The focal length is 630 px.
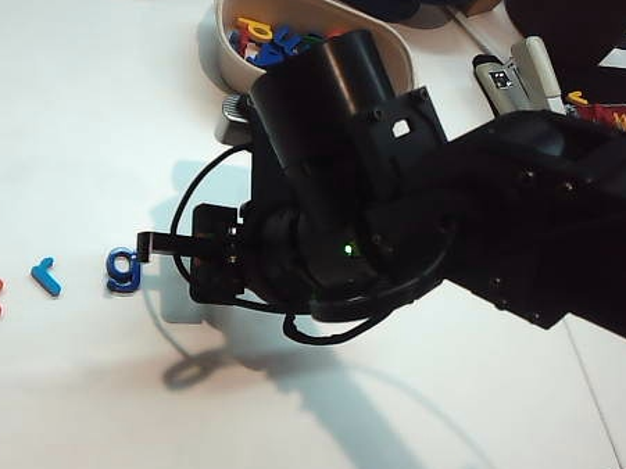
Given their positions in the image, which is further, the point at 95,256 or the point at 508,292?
the point at 95,256

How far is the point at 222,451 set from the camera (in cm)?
40.4

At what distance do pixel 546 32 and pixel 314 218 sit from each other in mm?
610

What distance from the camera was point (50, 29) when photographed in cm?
49.1

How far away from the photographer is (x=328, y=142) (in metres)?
0.264

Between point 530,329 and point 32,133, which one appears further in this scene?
point 530,329

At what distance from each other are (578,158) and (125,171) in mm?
331

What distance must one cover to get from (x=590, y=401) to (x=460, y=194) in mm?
428

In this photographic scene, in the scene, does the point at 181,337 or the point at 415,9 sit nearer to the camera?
the point at 181,337

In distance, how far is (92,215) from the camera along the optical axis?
0.438m

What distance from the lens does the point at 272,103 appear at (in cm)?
27.0

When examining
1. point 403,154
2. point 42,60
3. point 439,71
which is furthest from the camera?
point 439,71

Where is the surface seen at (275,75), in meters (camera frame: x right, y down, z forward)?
(-0.016, -0.066, 0.265)

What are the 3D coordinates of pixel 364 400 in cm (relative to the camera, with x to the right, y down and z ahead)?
(3.8, 12.4, 46.8)

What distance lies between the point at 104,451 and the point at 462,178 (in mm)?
277

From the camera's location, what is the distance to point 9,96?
1.475ft

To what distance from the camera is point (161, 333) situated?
42.2 cm

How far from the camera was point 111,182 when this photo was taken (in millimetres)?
456

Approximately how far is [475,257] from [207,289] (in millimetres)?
177

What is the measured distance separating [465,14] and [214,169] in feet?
1.327

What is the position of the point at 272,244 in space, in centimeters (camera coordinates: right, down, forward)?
(-2.1, 0.5, 32.6)

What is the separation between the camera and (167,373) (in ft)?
1.348

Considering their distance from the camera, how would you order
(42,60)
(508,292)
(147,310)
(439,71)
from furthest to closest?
(439,71) → (42,60) → (147,310) → (508,292)
